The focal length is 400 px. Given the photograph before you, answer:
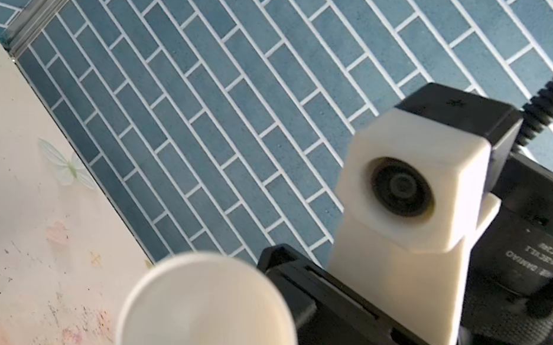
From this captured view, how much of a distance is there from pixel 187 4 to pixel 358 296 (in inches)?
22.95

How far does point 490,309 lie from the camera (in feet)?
0.70

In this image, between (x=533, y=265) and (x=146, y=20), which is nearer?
(x=533, y=265)

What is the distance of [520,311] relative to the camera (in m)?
0.21

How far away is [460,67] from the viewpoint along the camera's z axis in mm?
633

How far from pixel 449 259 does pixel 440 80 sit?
53.8 cm

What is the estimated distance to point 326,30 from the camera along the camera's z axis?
24.89 inches

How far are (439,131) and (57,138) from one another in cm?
61.8

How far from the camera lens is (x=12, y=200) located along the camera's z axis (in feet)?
1.43

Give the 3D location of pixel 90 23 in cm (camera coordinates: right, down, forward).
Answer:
(-33.7, -24.9, 64.7)

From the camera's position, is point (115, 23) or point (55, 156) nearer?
point (55, 156)

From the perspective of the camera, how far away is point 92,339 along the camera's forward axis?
1.440 feet

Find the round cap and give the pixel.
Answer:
(206, 318)

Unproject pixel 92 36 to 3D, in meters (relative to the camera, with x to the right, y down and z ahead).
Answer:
(-0.333, -0.228, 0.650)

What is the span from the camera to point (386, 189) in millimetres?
137

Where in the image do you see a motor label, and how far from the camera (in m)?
(531, 265), 0.203 m

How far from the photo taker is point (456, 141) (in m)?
0.12

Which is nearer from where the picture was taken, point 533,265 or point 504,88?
point 533,265

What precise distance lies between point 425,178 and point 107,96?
2.151 ft
